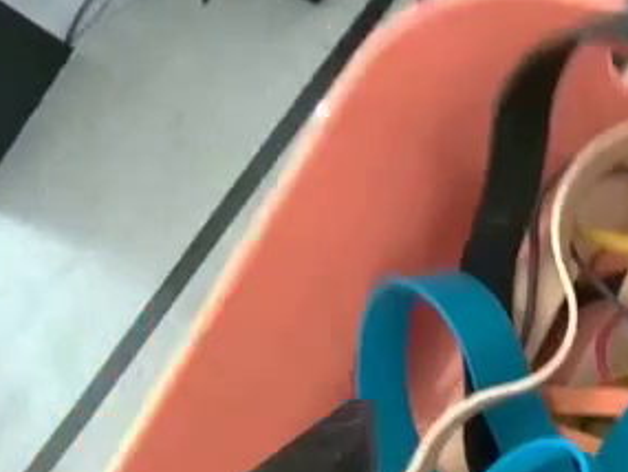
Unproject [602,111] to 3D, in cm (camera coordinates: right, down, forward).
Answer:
(6.8, -3.0, 16.2)

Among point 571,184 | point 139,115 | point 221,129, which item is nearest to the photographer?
point 571,184

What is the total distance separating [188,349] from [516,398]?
79 mm

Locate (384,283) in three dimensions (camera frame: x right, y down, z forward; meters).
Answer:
(0.019, 0.013, 0.189)

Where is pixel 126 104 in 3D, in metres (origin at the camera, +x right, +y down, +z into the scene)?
(-0.482, -0.342, 2.036)

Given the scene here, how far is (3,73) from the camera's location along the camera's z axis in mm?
2273

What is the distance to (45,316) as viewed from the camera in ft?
6.271

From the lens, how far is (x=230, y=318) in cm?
17.4

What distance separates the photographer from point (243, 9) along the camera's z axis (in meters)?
1.862

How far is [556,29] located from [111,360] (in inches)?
64.81

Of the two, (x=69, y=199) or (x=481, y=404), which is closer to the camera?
(x=481, y=404)

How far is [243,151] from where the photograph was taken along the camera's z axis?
5.439 feet

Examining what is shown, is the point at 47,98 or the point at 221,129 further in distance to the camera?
the point at 47,98

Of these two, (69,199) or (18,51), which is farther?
(18,51)

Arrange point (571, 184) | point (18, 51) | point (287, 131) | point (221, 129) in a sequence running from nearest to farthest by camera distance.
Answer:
point (571, 184) → point (287, 131) → point (221, 129) → point (18, 51)

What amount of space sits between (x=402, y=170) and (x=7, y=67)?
2.310 m

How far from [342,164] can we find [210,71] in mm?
1738

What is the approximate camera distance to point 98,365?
170.6 centimetres

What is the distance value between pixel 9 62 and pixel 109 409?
1155 mm

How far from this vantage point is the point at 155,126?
191.4 centimetres

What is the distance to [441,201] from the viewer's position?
191 millimetres

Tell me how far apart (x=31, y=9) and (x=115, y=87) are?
2.386 ft

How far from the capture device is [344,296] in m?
0.188
